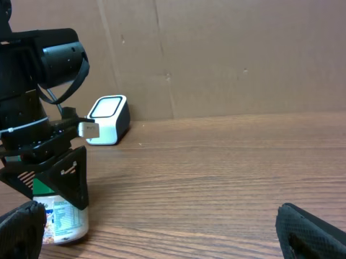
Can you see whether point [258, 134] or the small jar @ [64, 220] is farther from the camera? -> Point [258, 134]
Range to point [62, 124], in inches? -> 11.6 in
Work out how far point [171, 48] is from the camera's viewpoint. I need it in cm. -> 57.8 cm
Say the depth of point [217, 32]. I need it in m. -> 0.538 m
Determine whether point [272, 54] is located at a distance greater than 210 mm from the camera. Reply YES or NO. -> YES
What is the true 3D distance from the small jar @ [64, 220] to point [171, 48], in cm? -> 45.0 cm
